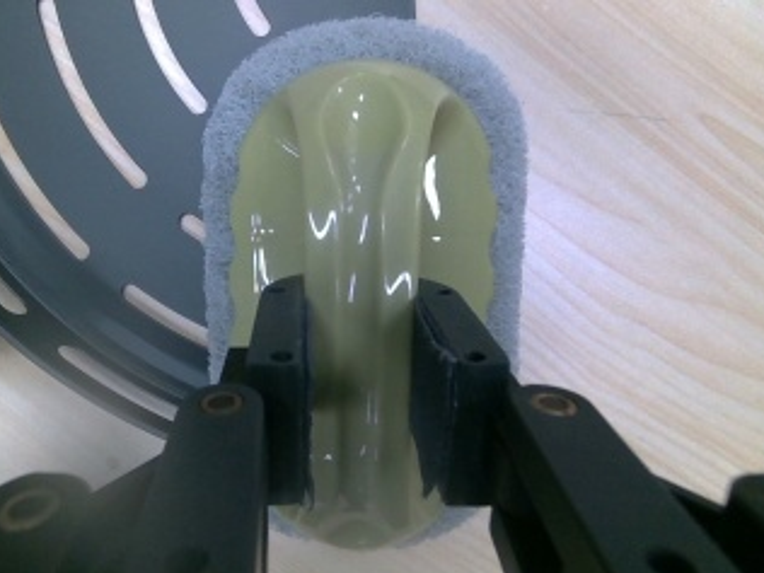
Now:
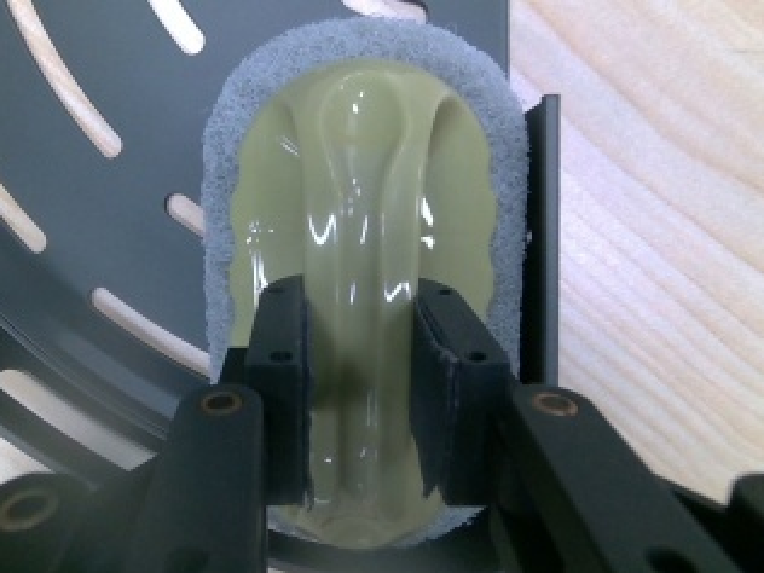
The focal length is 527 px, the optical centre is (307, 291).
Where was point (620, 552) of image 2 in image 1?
on the gripper
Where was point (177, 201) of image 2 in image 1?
[188, 219]
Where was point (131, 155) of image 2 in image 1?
[152, 185]
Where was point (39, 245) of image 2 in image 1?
[84, 254]
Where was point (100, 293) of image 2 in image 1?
[130, 289]
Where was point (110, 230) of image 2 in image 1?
[137, 241]
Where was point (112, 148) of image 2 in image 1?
[139, 182]
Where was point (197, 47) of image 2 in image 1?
[201, 108]
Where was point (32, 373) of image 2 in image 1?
[83, 350]
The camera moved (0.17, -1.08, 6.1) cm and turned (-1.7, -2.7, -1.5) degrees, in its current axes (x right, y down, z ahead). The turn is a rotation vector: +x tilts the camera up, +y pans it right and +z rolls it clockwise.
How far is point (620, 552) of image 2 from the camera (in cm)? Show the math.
In image 1: it moves with the camera, so can't triangulate
Depth by eye ≈ 4.8 cm
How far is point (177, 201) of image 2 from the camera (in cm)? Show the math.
In image 1: (188, 219)
Lens distortion: small
Without the rotation = (188, 219) rotated by (1.7, 2.7, 1.5) degrees = (215, 201)
Disparity in x = 215 − 177 = 38 px
Pixels from centre = 215 − 307 = -92 px
Depth = (focal length × move right − pixels from centre × move ahead) ÷ disparity = (527 × 0.17 − (-92) × 6.1) ÷ 38 = (89.59 − (-561.2)) ÷ 38 = 650.79 ÷ 38 = 17.1 cm
